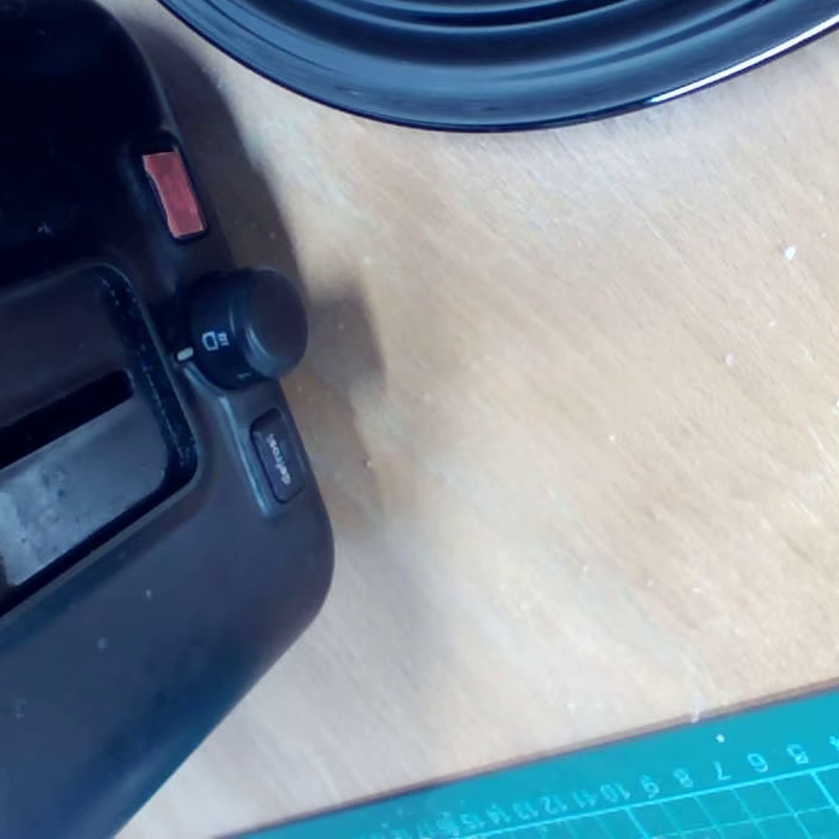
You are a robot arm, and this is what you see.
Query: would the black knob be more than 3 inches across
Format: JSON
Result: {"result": false}
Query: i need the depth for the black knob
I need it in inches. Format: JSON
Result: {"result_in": 10.5}
